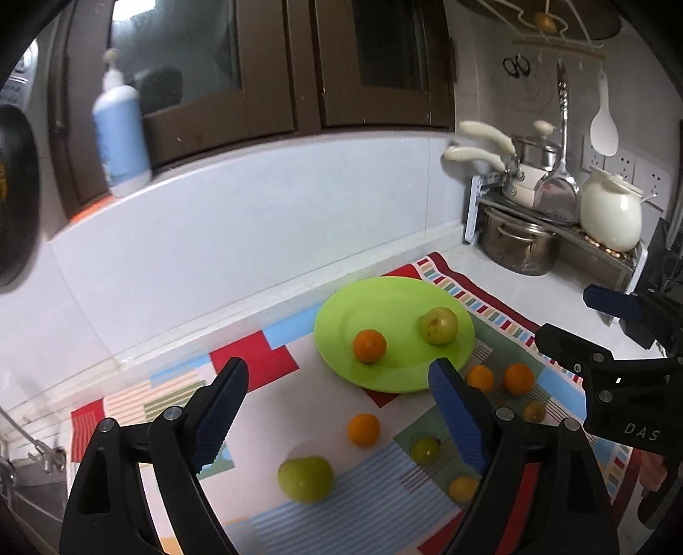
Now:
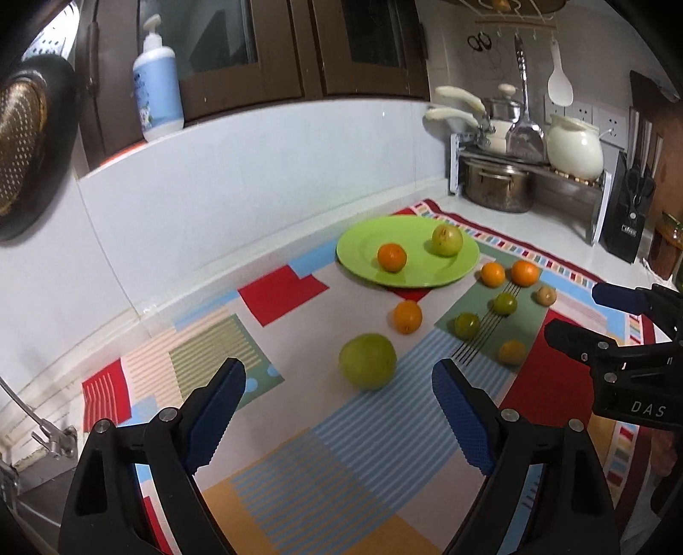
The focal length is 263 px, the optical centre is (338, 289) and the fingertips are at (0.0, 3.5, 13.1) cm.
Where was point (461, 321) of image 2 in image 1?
[418, 447]
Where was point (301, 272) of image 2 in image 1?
[274, 342]
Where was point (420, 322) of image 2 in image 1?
[376, 437]
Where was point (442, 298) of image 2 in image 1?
[411, 406]
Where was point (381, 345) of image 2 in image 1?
[313, 473]
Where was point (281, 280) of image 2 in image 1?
[252, 349]
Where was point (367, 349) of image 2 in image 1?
[298, 476]
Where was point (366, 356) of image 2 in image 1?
[296, 482]
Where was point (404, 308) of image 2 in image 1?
[362, 420]
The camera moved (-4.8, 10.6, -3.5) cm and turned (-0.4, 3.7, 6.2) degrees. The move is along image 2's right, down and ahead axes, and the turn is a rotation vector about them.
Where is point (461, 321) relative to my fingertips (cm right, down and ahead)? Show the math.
Same point in image 1: (418, 447)
Lens distortion: too large to triangulate
Depth ≈ 24.7 cm
Right of the camera ≈ 12.6 cm
Down from the camera ≈ 3.3 cm
Offset = (right, down, depth) - fingertips = (12.6, 3.3, 24.7) - (0.0, 3.5, 13.1) = (12.6, -0.2, 11.6) cm
Between the fingers? no
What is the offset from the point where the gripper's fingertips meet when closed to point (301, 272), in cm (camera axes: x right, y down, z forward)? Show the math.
Same point in image 1: (274, 342)
Lens distortion: small
Corrected for the turn = (274, 342) rotated by (0.4, -3.7, -6.2) degrees = (262, 349)
Parallax in y = 349 - 272 = 77 px
Pixels from centre = 349 - 289 = 60 px
Depth = (focal length × move down - pixels from centre × move ahead) / parallax = (263 × 10.6 - 60 × (-3.5)) / 77 = (2787.8 - (-210)) / 77 = 2997.8 / 77 = 38.9 cm
Right of the camera = (x - centre x) × depth / focal length = (301 - 338) × 38.9 / 263 = -5.5 cm
Down from the camera = (y - centre y) × depth / focal length = (272 - 289) × 38.9 / 263 = -2.5 cm
Offset = (right, down, depth) - fingertips = (-5.5, -2.5, 38.9) - (0.0, 3.5, 13.1) = (-5.5, -6.0, 25.8) cm
Between the fingers? no
